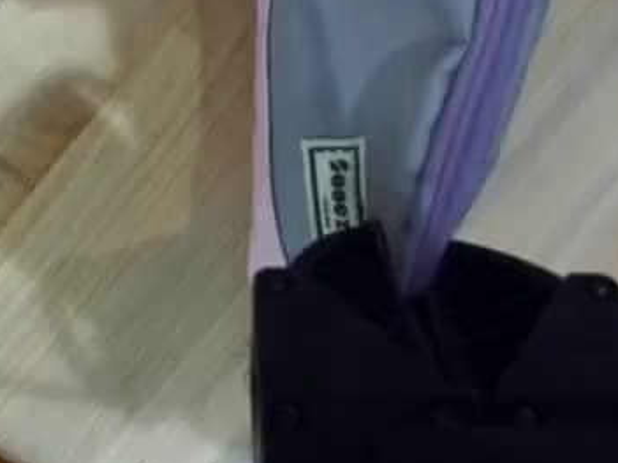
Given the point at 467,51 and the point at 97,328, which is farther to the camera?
the point at 97,328

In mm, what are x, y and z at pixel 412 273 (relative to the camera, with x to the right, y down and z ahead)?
(27, 11, 177)

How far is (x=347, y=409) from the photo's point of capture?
121 mm

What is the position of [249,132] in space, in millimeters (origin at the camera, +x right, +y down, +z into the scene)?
(-24, -39, 248)

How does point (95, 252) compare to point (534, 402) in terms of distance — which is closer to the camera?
point (534, 402)

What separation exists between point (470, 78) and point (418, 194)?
0.108 feet

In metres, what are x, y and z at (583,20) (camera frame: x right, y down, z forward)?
(0.118, -0.092, 0.289)

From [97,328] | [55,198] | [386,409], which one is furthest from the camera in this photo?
[97,328]

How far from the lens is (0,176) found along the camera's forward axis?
0.220m

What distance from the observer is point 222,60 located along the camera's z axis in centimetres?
23.6

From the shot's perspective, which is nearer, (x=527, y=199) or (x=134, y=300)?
(x=134, y=300)

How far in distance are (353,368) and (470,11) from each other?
0.324ft

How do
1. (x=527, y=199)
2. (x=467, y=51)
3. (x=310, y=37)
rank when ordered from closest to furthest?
(x=467, y=51)
(x=310, y=37)
(x=527, y=199)

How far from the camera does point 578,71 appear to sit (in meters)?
0.296

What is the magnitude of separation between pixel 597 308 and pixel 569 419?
0.118 ft

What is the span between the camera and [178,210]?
0.248 metres

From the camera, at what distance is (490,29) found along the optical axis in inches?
6.66

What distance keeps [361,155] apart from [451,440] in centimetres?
9.8

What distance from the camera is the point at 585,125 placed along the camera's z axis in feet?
1.003

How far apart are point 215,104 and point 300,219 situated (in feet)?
0.213

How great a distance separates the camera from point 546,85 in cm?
29.2

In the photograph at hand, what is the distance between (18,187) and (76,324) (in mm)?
59

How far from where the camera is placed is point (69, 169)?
0.228m
